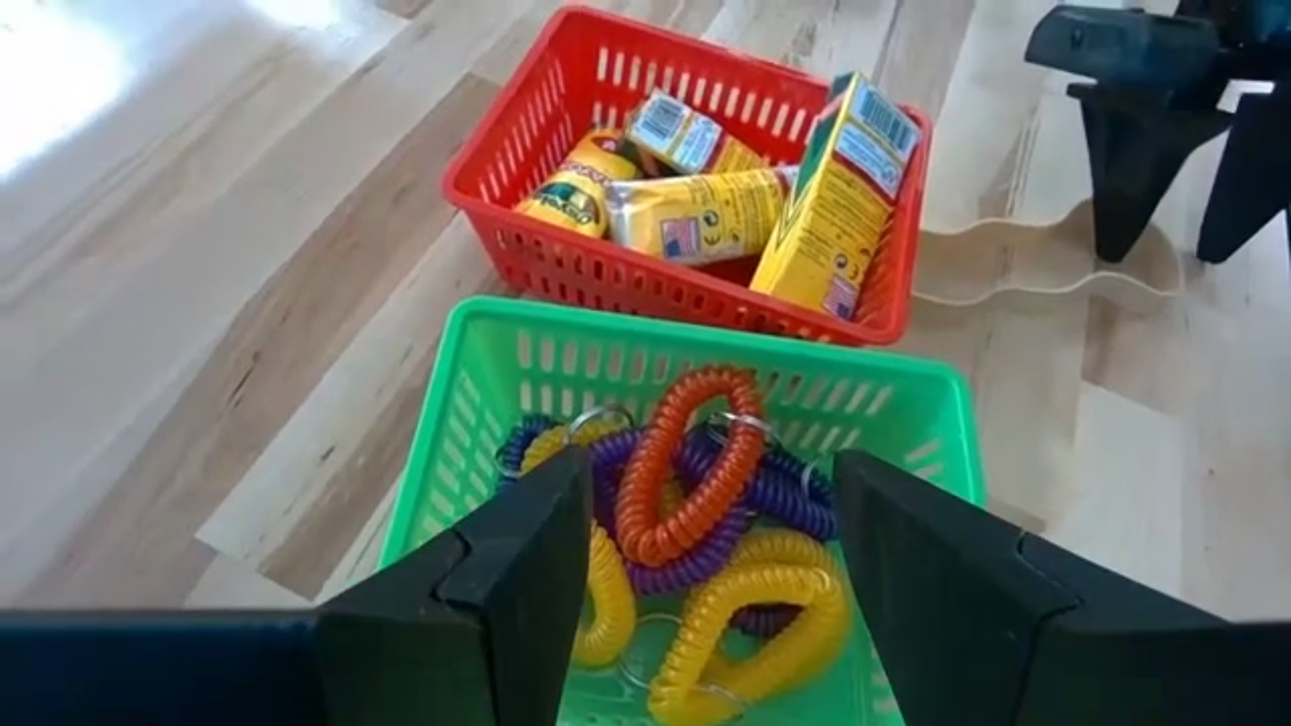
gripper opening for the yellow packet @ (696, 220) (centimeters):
3.0
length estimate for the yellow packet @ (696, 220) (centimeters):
6.1
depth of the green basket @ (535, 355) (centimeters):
20.2
